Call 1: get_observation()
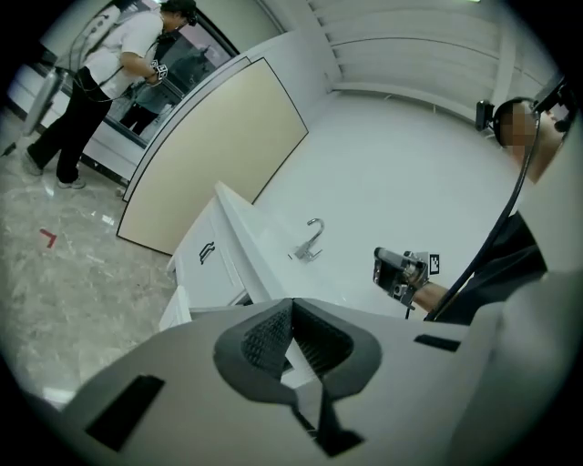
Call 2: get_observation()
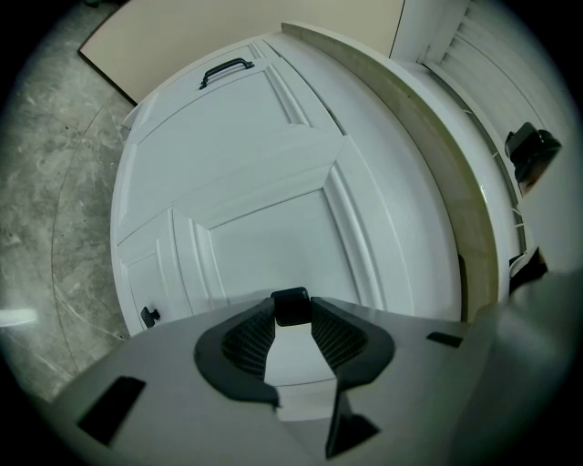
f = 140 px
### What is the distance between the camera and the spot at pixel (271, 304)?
92 millimeters

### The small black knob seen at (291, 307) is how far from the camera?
98 millimeters

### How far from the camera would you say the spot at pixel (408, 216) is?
126 millimeters

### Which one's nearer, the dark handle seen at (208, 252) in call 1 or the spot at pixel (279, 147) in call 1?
the dark handle seen at (208, 252) in call 1

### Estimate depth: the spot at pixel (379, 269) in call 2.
119 millimeters

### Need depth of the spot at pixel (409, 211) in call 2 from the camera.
126 millimeters

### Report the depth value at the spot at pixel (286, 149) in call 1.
1299 millimeters

